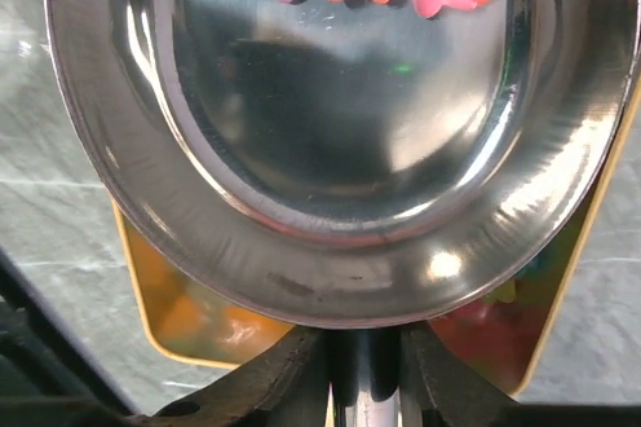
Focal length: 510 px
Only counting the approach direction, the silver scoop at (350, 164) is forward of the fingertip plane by 1.2 cm.
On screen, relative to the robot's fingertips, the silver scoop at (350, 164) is higher.
